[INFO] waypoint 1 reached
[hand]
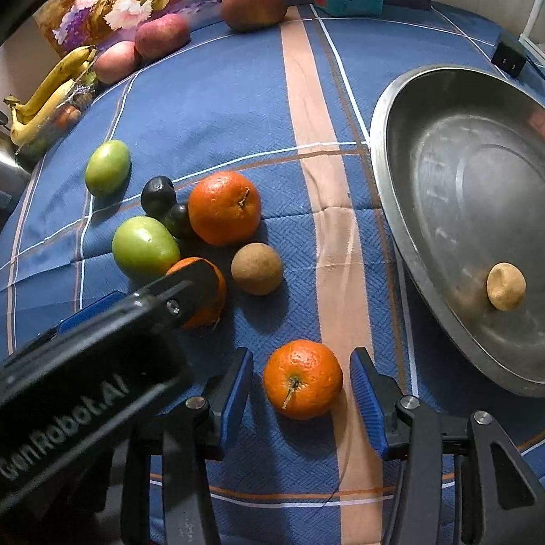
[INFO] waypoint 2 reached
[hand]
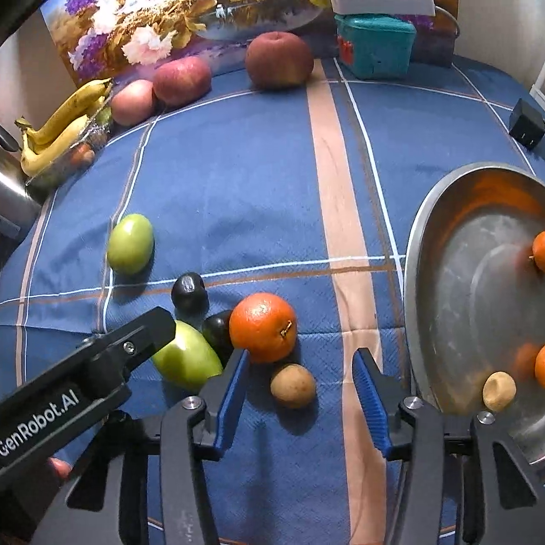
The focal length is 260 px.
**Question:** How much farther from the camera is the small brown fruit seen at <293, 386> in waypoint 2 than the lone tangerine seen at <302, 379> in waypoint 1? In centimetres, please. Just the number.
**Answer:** 3.0

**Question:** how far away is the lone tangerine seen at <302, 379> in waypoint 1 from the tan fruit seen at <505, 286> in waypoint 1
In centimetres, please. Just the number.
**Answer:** 11.3

